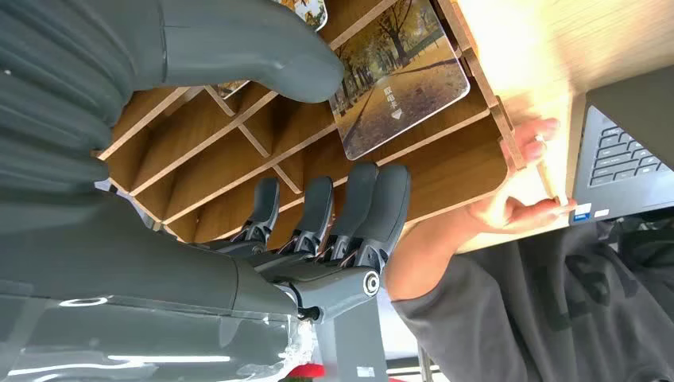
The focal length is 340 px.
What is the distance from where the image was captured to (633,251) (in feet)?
2.20

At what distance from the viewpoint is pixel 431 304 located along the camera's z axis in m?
0.50

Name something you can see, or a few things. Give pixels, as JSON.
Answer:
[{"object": "box", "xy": [453, 172]}, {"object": "card", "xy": [397, 73]}]

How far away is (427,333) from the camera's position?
501mm
